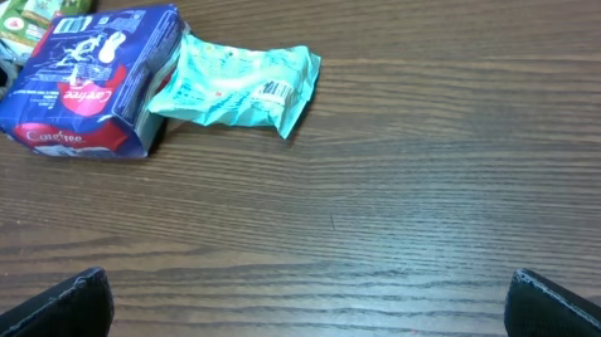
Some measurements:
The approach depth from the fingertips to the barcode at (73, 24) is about twenty-eight centimetres.
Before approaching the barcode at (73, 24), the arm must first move twenty centimetres left and two centimetres up.
